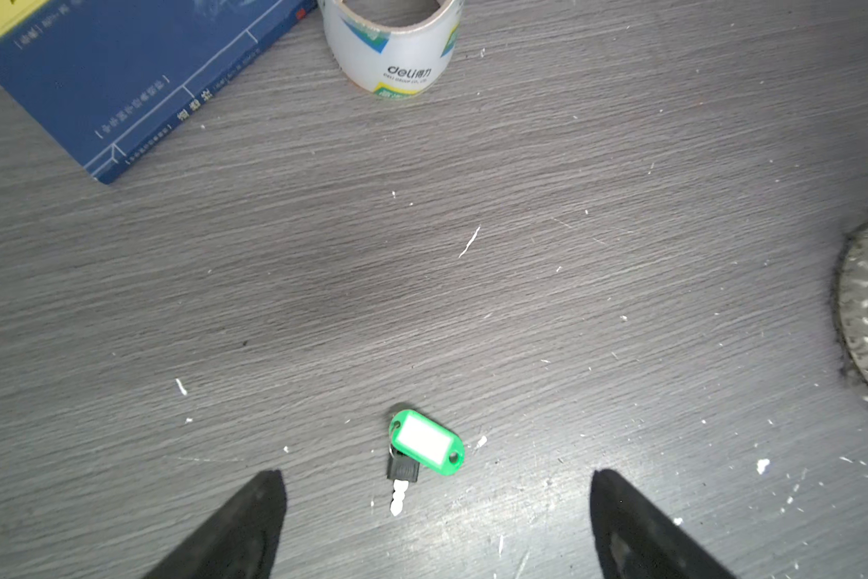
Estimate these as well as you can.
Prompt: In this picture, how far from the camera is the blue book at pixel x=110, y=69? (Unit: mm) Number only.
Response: 195

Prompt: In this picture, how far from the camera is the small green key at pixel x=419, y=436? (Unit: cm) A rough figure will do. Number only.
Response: 20

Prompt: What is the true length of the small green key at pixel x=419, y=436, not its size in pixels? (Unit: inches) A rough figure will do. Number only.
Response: 2

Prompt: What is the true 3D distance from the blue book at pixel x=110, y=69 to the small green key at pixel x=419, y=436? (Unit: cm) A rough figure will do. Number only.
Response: 26

